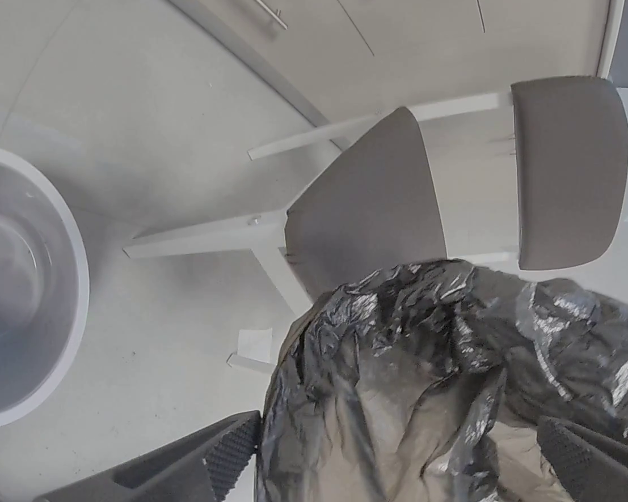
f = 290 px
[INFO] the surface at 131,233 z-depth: 0.523 m
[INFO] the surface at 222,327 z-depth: 0.671 m
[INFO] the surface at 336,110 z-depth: 0.754 m
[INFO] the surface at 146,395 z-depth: 0.513 m
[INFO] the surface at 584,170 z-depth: 0.351 m
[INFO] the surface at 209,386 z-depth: 0.629 m
